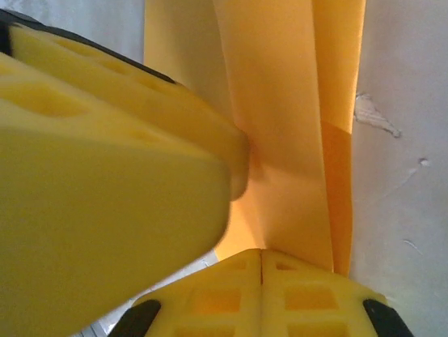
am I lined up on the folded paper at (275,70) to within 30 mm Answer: no
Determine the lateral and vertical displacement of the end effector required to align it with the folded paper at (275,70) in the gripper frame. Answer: right: 0.003 m; up: 0.055 m
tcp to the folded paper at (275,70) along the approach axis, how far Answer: 0.009 m
